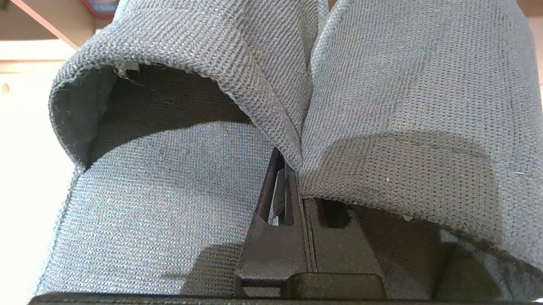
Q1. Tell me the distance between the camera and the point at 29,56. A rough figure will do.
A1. 65 cm

